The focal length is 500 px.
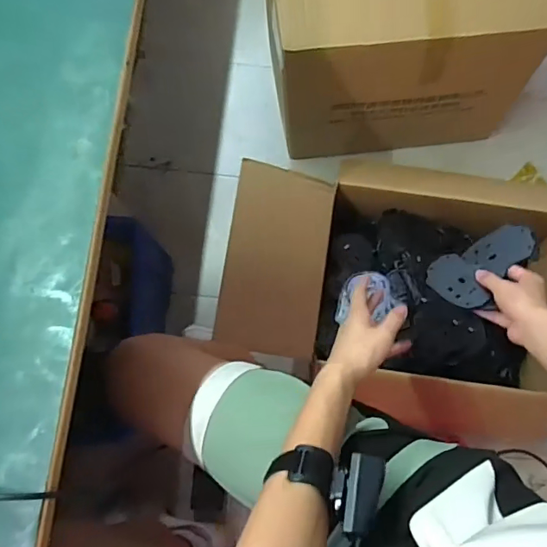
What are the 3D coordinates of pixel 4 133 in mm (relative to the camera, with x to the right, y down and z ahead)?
(-217, -114, 447)

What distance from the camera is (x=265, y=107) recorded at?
125.6cm

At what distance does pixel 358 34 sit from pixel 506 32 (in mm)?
260

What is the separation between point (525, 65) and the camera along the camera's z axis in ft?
3.010

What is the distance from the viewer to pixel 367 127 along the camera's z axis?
111.3 cm

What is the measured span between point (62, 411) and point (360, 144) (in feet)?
3.102

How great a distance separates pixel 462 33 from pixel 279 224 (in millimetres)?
448

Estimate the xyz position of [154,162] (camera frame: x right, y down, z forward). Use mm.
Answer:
(-287, -274, 1310)

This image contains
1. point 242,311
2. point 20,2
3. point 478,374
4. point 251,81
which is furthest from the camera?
point 251,81

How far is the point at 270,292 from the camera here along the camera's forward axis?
2.709 feet

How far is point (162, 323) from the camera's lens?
3.713 feet

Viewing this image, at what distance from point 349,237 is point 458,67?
14.77 inches

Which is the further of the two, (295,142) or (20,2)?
(295,142)

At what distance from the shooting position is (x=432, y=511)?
1.378 feet

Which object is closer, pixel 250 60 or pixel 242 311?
pixel 242 311

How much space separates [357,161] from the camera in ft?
3.781

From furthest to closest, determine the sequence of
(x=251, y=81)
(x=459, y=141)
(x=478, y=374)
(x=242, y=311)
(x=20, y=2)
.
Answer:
1. (x=251, y=81)
2. (x=459, y=141)
3. (x=478, y=374)
4. (x=242, y=311)
5. (x=20, y=2)

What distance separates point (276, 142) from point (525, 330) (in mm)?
828

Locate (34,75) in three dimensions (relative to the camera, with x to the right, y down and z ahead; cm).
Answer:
(-19.9, -16.7, 46.2)

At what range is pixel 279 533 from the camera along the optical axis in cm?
37.3

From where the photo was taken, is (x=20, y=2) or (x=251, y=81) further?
(x=251, y=81)

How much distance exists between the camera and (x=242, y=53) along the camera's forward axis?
1.298m

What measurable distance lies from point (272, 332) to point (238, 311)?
0.064 meters
